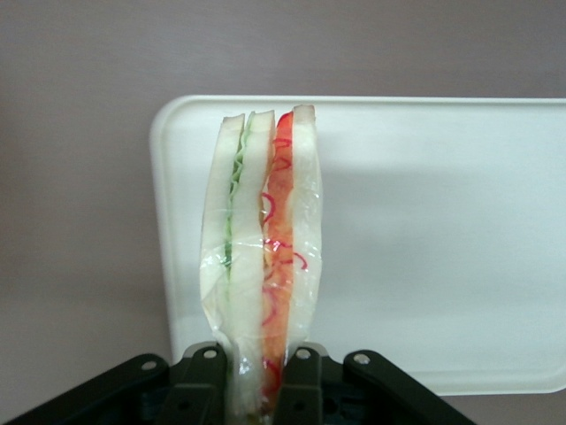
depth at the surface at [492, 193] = 11 inches.
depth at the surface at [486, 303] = 12 inches.
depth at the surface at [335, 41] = 10 inches.
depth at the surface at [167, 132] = 10 inches.
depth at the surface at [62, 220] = 11 inches.
